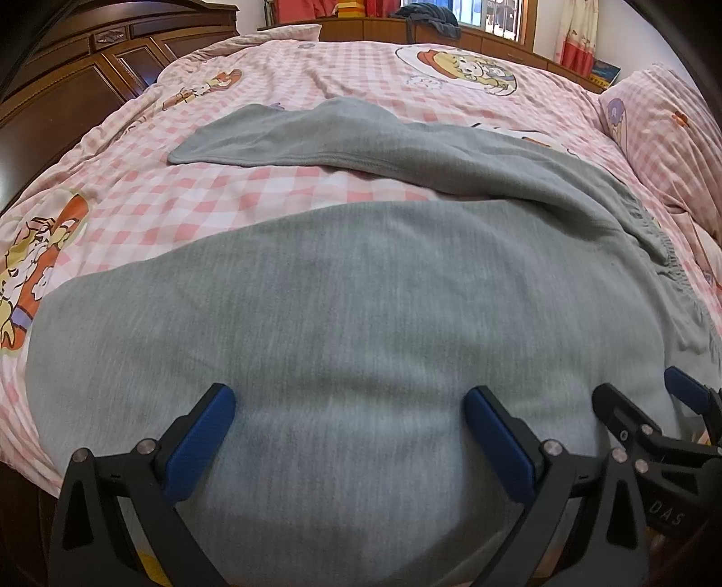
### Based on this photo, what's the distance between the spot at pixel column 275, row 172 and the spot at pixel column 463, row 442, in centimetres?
Roughly 20.4 centimeters.

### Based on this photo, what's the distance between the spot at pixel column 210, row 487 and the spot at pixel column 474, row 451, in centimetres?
Roughly 9.8 centimeters.

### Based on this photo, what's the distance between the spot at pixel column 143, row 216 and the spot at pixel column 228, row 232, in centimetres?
Roughly 11.0 centimeters.

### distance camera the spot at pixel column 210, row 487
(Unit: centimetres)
Roughly 7.8 centimeters.

